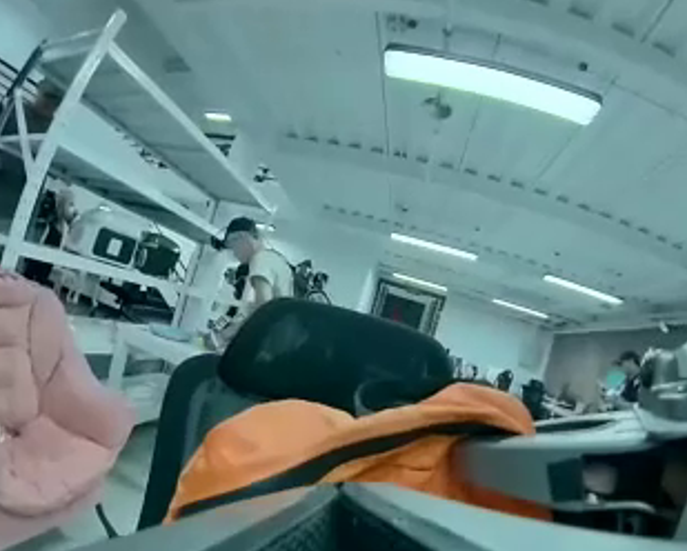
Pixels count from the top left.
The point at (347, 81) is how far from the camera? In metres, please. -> 2.49
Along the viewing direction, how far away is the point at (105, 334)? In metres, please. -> 1.59
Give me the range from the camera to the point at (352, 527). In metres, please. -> 0.08
